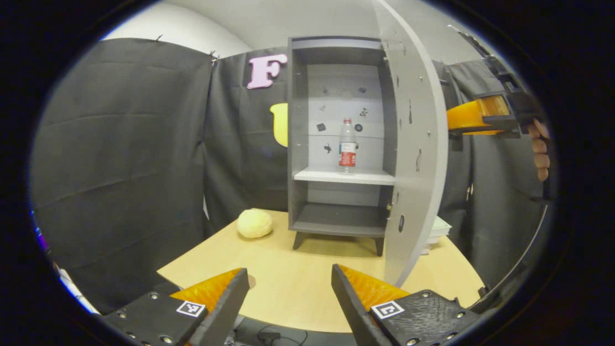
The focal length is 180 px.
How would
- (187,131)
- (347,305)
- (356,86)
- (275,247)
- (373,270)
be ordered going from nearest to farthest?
(347,305), (373,270), (275,247), (356,86), (187,131)

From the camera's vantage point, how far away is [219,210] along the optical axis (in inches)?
45.03

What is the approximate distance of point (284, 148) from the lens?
103.5 centimetres

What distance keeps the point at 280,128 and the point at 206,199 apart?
0.771 metres

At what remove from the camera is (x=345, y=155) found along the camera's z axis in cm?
62.8

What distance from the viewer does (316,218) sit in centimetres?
71.8

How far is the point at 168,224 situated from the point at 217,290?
110.4 cm

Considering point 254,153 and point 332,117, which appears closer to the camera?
point 332,117

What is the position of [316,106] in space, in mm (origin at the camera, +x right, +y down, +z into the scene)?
(51, -381, 829)

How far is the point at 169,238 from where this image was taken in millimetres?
791

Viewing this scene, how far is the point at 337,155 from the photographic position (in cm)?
85.6

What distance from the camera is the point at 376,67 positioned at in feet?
2.370

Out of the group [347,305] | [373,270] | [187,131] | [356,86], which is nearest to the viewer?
[347,305]

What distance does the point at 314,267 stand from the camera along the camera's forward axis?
0.567 meters

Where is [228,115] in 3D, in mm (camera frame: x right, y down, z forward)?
(-529, -451, 1060)

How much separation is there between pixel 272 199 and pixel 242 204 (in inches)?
8.86

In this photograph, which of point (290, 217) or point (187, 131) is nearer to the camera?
point (290, 217)

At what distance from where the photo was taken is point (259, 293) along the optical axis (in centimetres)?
41.0

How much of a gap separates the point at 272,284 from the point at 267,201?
2.278 ft

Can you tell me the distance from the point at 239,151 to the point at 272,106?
0.396 meters

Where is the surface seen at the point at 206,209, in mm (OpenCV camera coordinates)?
(-738, 298, 1117)

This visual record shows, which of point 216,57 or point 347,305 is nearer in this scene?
point 347,305

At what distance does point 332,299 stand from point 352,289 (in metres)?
0.457
